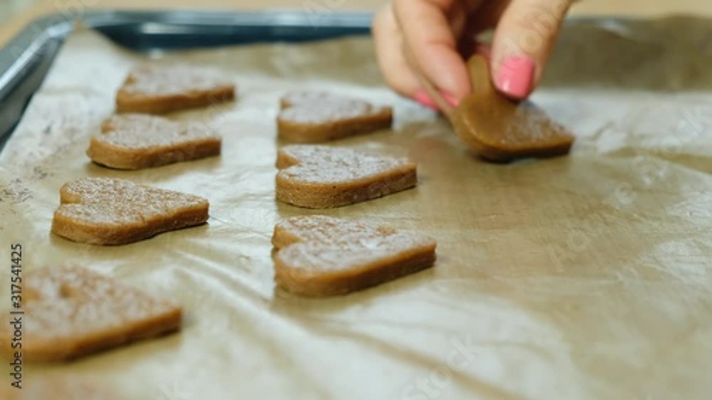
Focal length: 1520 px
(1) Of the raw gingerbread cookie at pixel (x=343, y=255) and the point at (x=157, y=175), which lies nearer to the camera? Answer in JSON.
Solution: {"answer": "raw gingerbread cookie at pixel (x=343, y=255)"}
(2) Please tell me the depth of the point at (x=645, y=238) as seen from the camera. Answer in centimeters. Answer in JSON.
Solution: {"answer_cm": 60.3}
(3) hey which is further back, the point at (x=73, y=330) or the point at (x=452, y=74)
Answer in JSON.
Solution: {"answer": "point at (x=452, y=74)"}
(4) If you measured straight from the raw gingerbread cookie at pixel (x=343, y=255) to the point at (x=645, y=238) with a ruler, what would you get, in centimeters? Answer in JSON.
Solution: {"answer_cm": 12.9}
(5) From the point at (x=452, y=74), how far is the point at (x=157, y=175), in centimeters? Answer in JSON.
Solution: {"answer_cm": 15.0}
